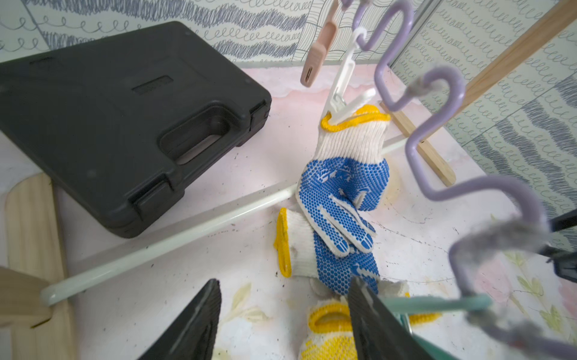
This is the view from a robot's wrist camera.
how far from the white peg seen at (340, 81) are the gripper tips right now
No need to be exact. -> 0.15 meters
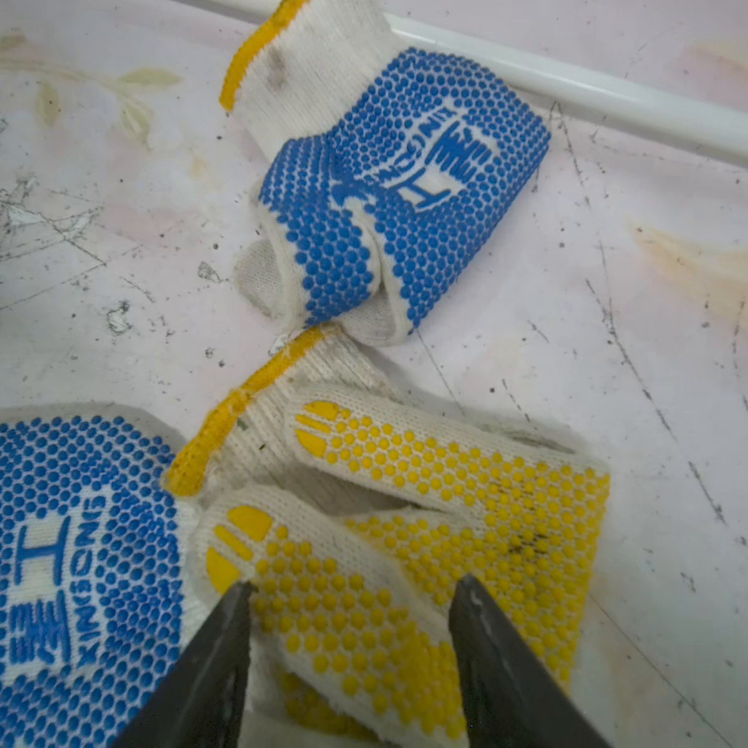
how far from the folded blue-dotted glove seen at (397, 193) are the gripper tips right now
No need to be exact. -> 0.12 meters
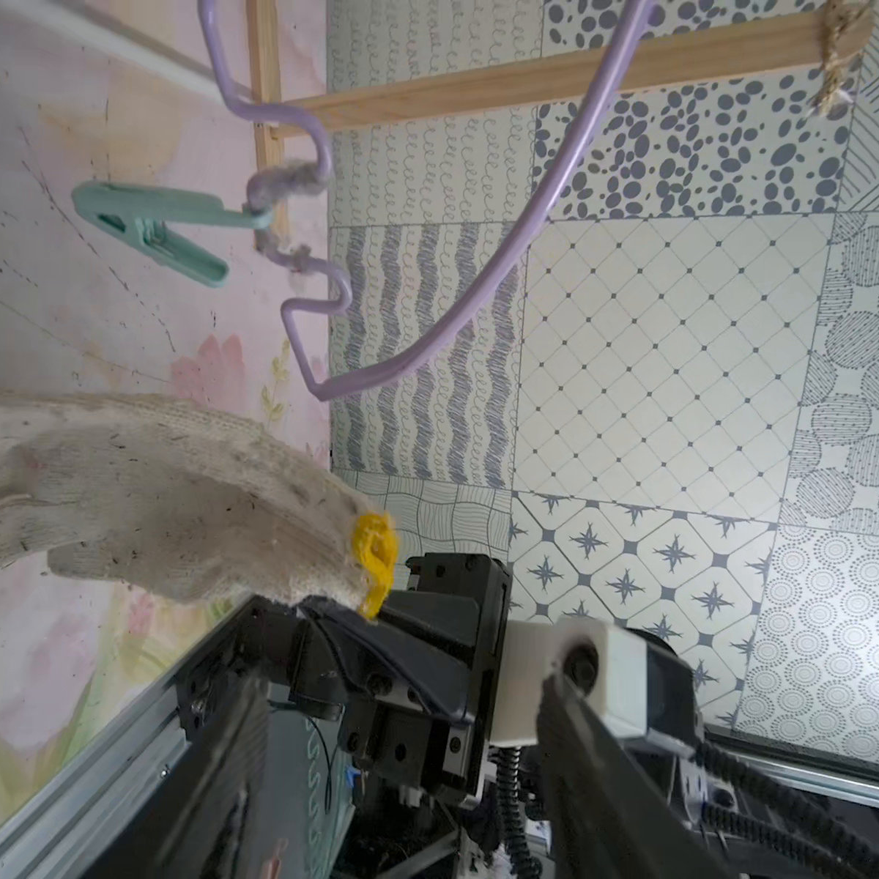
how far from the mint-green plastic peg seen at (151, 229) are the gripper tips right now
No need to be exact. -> 0.19 meters
